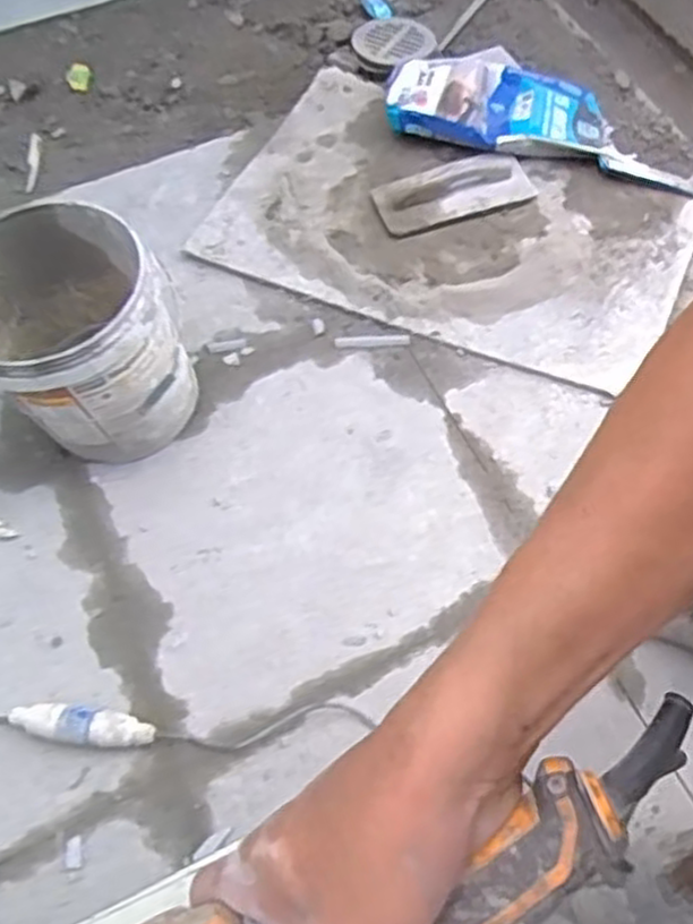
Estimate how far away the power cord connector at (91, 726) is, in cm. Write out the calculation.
Edges: (7, 716), (157, 736)
Real size ≈ 20.4 cm
Size in the image = √((157 − 7)² + (736 − 716)²) = 151 px
Focal length ≈ 820 px
Depth = focal length × real size / size in the image = 820 × 20.4 / 151 = 110.8 cm
